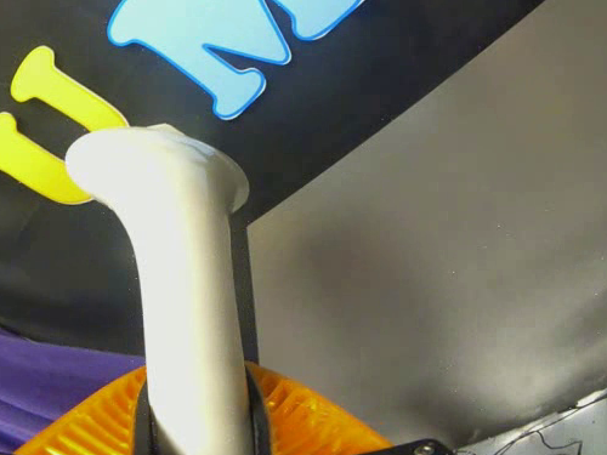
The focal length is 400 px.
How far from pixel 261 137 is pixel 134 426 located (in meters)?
0.66

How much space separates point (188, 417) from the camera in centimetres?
9.8

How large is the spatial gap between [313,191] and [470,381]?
270 mm

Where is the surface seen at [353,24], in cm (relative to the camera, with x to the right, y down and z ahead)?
(10.4, -37.4, 57.7)

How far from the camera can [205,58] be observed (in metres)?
0.58

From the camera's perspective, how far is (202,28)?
1.796 feet

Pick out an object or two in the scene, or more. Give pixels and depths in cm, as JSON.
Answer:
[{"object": "white garment steamer", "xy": [192, 329], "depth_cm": 11.3}]

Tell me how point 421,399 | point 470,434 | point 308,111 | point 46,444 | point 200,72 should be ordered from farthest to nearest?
point 308,111 → point 200,72 → point 421,399 → point 470,434 → point 46,444

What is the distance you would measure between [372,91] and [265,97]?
192 mm

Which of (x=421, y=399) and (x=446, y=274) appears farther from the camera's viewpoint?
(x=446, y=274)

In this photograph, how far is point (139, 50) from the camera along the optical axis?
0.56 metres

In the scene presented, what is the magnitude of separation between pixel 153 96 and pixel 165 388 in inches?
25.15

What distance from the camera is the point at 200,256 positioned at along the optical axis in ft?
0.41

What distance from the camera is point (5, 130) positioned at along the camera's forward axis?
23.65 inches

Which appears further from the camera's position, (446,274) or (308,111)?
(308,111)

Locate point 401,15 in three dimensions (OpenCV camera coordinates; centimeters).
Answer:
(19.2, -39.9, 57.5)

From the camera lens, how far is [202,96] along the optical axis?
629 millimetres

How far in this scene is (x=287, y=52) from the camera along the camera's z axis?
59.6 centimetres
